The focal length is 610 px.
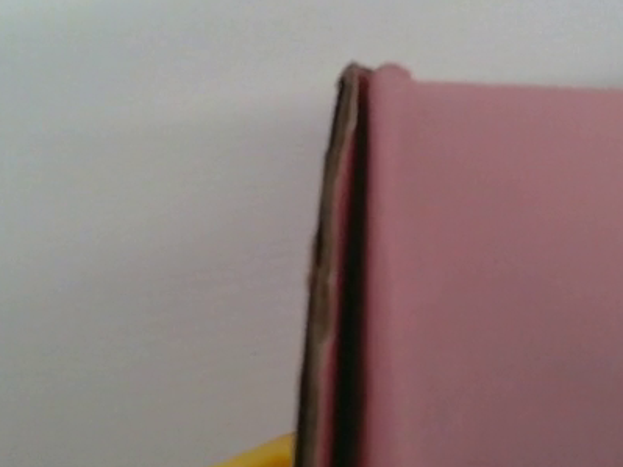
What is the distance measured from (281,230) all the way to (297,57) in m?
0.05

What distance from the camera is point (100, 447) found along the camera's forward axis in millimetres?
128

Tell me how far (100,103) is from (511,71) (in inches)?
4.31

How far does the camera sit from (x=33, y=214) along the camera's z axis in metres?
0.15

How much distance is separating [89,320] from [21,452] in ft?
0.10

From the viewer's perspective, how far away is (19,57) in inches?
6.69

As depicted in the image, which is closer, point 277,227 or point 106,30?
point 277,227

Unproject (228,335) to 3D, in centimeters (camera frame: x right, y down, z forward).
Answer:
(-1.8, 2.3, 13.7)

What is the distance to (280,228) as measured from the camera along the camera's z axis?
14.7 centimetres

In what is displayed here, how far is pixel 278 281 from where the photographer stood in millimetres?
141

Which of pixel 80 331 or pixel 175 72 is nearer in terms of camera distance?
pixel 80 331

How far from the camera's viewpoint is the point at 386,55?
166 mm

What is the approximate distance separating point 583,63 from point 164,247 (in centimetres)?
12.0

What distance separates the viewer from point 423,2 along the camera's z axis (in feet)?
0.57

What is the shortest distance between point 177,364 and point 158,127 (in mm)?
62

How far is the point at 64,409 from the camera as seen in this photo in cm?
13.2

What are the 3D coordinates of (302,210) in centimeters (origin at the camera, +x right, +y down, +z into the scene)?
(-0.2, -0.6, 14.8)

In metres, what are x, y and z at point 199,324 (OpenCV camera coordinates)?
(-0.025, 0.020, 0.138)

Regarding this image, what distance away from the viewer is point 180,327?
138mm

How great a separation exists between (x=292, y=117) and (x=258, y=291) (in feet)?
0.15
